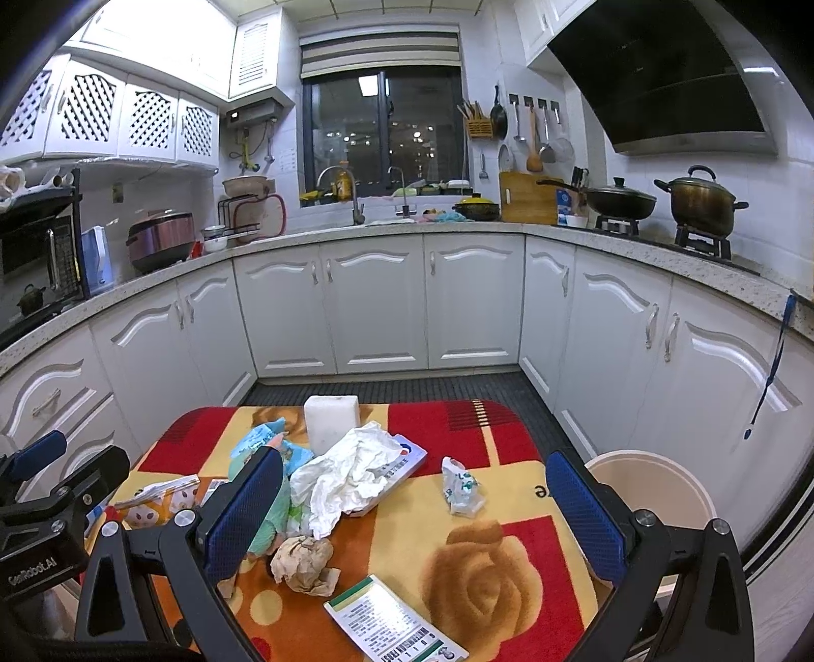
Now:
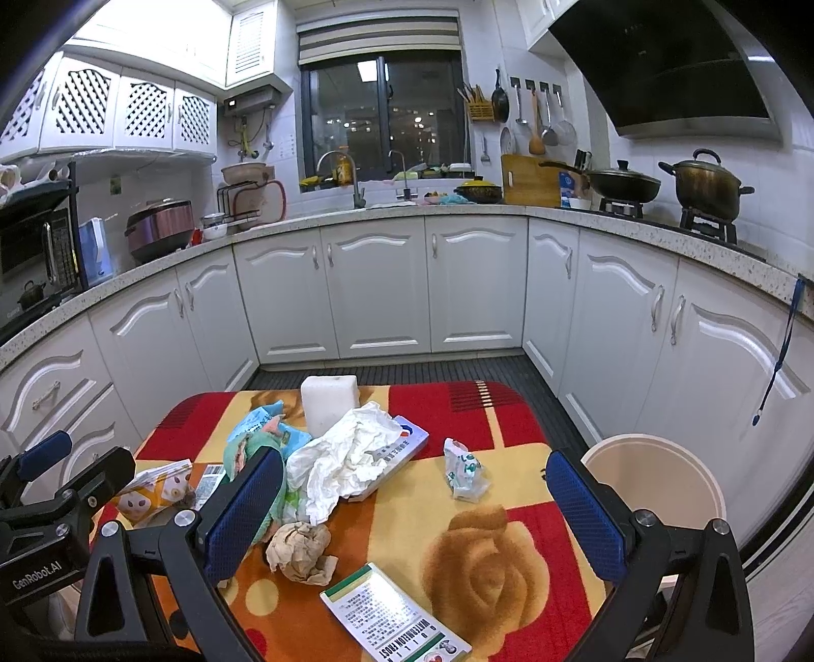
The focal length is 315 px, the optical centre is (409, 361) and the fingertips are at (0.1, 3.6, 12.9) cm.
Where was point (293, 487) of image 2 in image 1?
[297, 502]
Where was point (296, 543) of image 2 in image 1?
[301, 556]
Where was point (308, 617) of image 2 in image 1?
[311, 626]
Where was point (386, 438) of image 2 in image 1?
[387, 456]
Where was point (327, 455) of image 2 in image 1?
[330, 472]
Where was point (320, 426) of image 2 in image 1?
[322, 444]
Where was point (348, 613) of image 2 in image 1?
[351, 622]
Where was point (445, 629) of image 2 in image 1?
[443, 637]
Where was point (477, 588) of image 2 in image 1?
[473, 599]
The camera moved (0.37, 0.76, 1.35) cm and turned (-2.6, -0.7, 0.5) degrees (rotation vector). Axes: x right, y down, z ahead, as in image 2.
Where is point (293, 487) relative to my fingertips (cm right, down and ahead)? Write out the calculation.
Match in image 1: (297, 502)
Lens distortion: too large to triangulate
Depth ≈ 25.9 cm
Right of the camera ≈ -10.7 cm
Down from the camera ≈ 11.5 cm
Offset = (right, down, depth) - fingertips = (-10.7, 11.5, 25.9) - (0.1, 3.6, 12.9) = (-10.8, 7.9, 13.0) cm
Between the fingers? no
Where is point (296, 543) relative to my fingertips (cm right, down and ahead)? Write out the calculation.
Match in image 1: (301, 556)
Lens distortion: too large to triangulate
Depth ≈ 20.1 cm
Right of the camera ≈ -8.7 cm
Down from the camera ≈ 14.0 cm
Offset = (right, down, depth) - fingertips = (-8.7, 14.0, 20.1) - (0.1, 3.6, 12.9) = (-8.8, 10.4, 7.2) cm
Between the fingers? no
